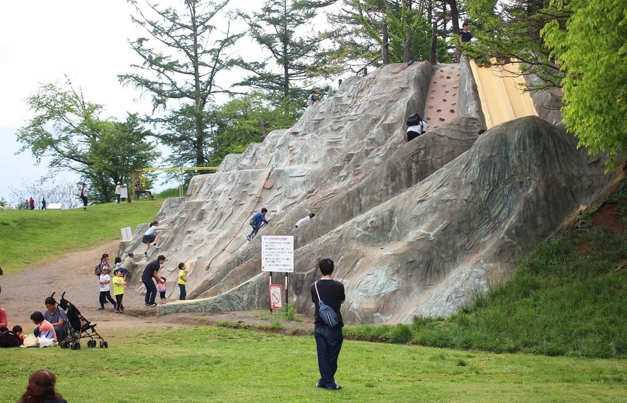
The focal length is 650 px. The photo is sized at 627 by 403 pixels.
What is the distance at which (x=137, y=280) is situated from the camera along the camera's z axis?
31.1m

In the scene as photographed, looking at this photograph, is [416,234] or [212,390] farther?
[416,234]

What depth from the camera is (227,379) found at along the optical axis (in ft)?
36.1

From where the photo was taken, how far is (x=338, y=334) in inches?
381

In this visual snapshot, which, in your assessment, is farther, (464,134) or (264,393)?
(464,134)

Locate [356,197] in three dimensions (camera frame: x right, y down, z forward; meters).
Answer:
(1.55, -0.15, 23.45)

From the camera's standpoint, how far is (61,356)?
13000 millimetres

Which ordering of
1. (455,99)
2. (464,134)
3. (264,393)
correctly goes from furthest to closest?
1. (455,99)
2. (464,134)
3. (264,393)

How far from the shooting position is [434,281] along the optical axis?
17.9 meters

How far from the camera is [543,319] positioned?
567 inches

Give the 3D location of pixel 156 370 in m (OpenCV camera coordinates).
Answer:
(-2.86, 3.07, 11.83)

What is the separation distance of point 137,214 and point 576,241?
1374 inches

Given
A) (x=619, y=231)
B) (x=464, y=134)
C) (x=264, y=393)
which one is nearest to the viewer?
(x=264, y=393)

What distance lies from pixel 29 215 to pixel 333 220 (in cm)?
2840

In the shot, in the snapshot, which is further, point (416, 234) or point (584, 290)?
point (416, 234)

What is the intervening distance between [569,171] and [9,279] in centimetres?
2562

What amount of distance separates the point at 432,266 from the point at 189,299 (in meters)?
9.56

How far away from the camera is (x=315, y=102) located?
38156mm

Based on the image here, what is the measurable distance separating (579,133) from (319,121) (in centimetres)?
2082

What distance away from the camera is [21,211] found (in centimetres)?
4541

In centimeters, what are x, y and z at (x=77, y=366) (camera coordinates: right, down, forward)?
(-435, 305, 1198)

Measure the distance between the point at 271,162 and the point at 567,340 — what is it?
74.7ft

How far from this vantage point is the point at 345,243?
20359 mm
